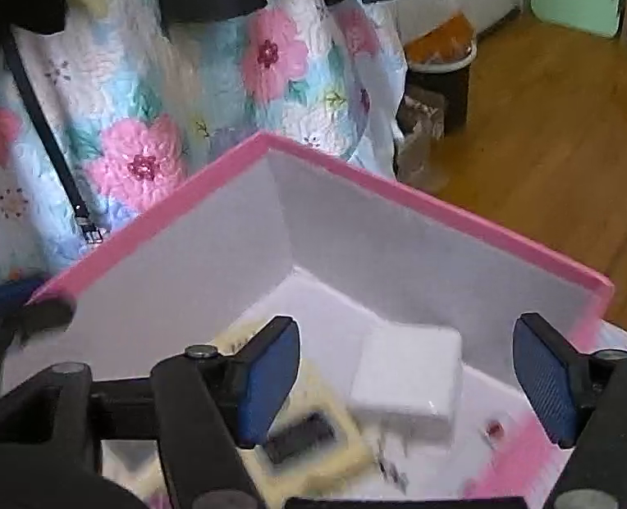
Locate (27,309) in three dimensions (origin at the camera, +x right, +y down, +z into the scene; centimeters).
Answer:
(-12.9, 2.7, 25.4)

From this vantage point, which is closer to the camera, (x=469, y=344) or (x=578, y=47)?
(x=469, y=344)

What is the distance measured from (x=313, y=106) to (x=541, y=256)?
0.94 meters

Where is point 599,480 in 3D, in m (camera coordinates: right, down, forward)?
(0.031, 0.026, 0.060)

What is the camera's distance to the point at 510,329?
0.29 m

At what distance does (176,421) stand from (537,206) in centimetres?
153.1

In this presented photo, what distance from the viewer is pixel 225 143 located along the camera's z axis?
3.501 ft

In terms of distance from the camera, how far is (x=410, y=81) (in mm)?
1600

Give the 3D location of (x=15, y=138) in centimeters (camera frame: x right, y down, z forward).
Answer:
(-44.4, -15.7, 81.3)

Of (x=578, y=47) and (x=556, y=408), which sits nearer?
(x=556, y=408)

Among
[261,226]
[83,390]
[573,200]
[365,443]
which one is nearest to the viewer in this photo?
[83,390]

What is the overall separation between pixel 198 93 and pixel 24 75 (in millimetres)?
330

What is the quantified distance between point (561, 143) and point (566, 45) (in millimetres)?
669

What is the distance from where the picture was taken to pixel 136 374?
1.111ft

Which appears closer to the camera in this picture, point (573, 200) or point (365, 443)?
point (365, 443)

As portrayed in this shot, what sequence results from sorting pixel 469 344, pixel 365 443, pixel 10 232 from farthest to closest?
1. pixel 10 232
2. pixel 469 344
3. pixel 365 443

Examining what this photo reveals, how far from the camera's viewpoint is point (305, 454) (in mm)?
283

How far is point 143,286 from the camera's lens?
319mm

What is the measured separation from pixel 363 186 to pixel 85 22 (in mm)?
613

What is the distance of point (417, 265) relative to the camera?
12.34 inches

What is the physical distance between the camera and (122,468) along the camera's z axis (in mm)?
304

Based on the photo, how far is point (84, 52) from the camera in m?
0.76

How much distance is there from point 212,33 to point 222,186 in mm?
730
